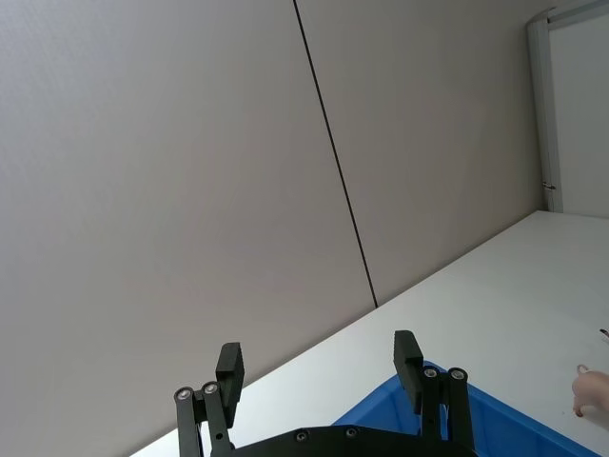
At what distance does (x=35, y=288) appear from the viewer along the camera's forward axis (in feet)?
1.318

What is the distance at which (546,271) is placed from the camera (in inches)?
22.54

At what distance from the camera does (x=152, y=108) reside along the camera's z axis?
427mm

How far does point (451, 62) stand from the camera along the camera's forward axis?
2.014 ft

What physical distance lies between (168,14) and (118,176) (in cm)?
19.1

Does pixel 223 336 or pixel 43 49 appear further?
pixel 223 336

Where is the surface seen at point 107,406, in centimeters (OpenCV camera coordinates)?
(-24.4, 22.4, 45.5)

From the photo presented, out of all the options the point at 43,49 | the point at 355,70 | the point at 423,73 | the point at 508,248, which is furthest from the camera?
the point at 508,248

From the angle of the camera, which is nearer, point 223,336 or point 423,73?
point 223,336

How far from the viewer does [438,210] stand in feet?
2.154

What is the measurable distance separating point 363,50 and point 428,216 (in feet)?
0.960

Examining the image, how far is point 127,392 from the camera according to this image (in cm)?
46.5

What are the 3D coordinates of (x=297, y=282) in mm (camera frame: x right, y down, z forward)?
(-13, 87, 552)

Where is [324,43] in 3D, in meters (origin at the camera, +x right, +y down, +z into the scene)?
(0.026, -0.245, 0.510)

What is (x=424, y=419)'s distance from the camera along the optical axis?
141 millimetres

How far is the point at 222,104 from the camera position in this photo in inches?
18.17

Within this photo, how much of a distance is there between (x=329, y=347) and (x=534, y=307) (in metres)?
0.286

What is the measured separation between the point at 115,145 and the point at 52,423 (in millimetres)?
328

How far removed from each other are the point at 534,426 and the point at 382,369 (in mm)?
211

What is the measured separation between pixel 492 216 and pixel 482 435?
49.1cm

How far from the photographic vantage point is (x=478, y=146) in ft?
2.212

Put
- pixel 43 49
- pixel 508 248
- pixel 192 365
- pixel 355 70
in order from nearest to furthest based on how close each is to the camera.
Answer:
pixel 43 49 < pixel 192 365 < pixel 355 70 < pixel 508 248

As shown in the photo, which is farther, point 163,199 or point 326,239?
point 326,239
